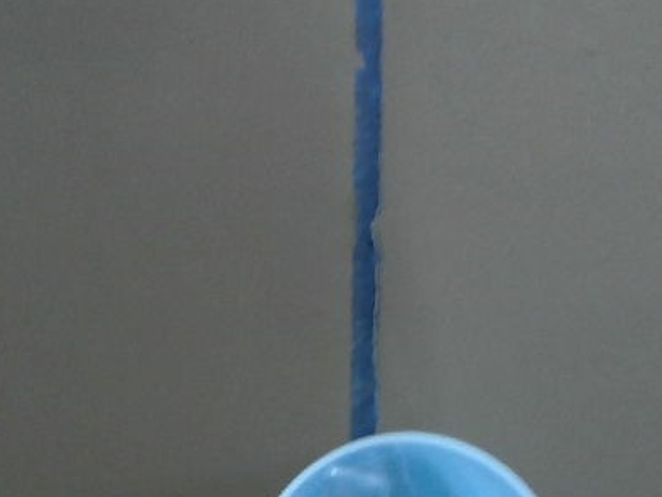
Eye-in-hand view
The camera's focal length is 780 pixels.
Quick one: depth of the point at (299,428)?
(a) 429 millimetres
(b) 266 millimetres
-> (b)
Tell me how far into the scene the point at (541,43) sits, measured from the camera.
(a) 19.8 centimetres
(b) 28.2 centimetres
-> (b)
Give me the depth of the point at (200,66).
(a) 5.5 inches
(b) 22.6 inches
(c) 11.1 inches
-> (c)
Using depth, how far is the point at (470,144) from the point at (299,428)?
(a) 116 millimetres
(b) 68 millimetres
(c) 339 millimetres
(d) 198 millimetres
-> (a)
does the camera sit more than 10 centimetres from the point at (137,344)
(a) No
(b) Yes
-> (b)
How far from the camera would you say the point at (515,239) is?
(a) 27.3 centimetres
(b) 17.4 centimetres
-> (a)
